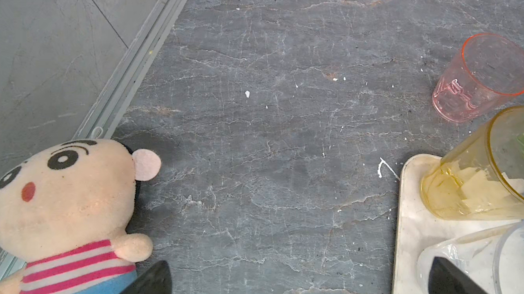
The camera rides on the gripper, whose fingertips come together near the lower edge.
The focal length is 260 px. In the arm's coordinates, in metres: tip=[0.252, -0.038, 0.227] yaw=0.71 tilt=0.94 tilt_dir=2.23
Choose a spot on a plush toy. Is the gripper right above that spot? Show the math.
Plush toy: pixel (55, 212)
Spot straight below the gripper: (288, 274)
Gap right in the picture ≈ -0.195 m
Gap up in the picture ≈ 0.043 m
Picture right, in the arm's axes = (cos(yaw), sin(yaw)) = (cos(0.71), sin(0.71)) = (0.758, 0.652)
Picture up, in the arm's axes = (-sin(yaw), cos(yaw)) = (-0.652, 0.758)
Move = gap right × picture right + gap up × picture up = -0.195 × (0.758, 0.652) + 0.043 × (-0.652, 0.758) = (-0.176, -0.095) m
New position = tip + move = (0.252, -0.038) + (-0.176, -0.095) = (0.076, -0.133) m
Distance to move = √((-0.176)² + (-0.095)²) = 0.200 m
Lined up (within 0.02 m)? 0.200 ≥ 0.02, so no
